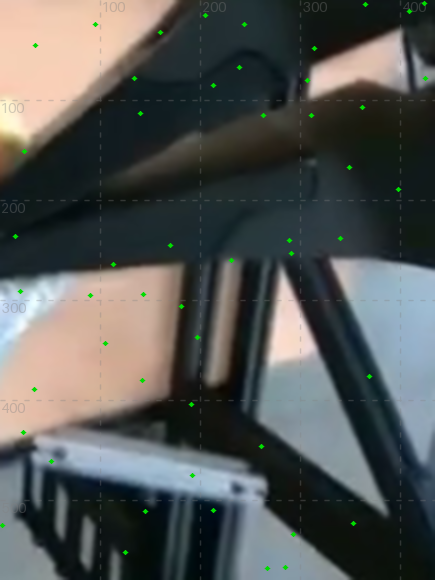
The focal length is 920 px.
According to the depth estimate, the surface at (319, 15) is 12 cm from the camera.
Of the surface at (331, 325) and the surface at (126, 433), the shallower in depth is the surface at (331, 325).
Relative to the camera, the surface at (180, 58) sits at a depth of 12 cm.
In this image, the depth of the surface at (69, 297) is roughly 58 cm.
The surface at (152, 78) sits 12 cm from the camera.
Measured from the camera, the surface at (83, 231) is 13 cm away.
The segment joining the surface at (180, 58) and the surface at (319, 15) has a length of 2 cm.
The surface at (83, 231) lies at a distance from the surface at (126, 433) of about 53 cm.
